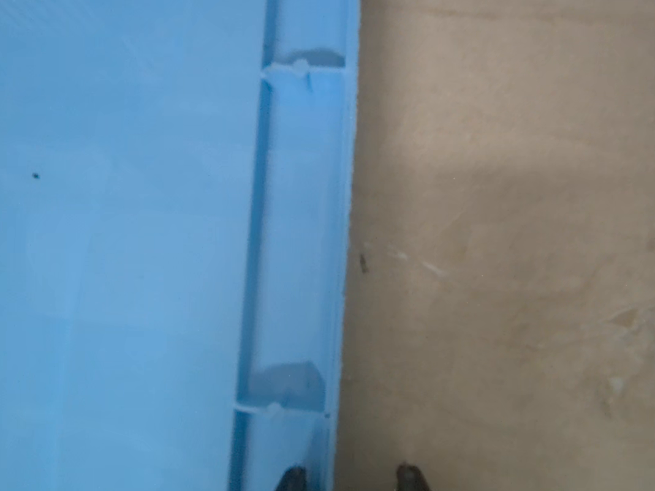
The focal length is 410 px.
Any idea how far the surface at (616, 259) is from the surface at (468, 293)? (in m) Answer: 0.036 metres
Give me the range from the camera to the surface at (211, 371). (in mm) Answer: 97 millimetres
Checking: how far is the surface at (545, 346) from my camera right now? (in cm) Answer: 9.4 centimetres
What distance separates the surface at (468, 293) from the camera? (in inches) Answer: 3.9 inches
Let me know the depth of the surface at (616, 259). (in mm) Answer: 95 millimetres
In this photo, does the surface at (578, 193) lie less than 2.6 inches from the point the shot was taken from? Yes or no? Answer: No
